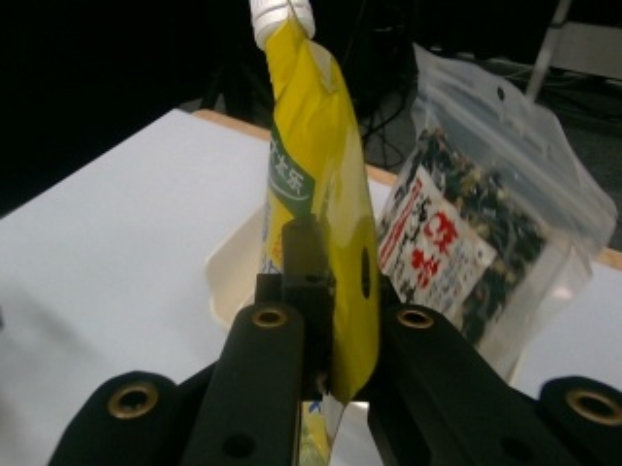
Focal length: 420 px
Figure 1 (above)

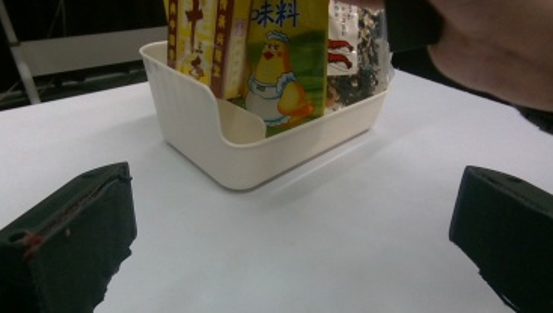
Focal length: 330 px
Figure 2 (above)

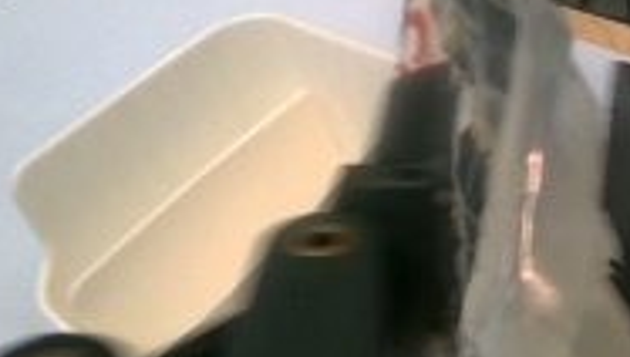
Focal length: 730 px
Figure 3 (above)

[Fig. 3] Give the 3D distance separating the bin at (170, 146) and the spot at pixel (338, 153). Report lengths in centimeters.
7.4
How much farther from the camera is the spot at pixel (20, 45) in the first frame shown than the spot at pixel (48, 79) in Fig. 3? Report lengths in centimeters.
45.3
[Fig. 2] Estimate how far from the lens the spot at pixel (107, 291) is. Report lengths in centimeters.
18.4
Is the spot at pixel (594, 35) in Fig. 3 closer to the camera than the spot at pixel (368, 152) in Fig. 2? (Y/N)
N.
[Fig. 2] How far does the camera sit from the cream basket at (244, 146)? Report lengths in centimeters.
23.6
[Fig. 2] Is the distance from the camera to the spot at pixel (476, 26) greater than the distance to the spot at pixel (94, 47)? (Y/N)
N.
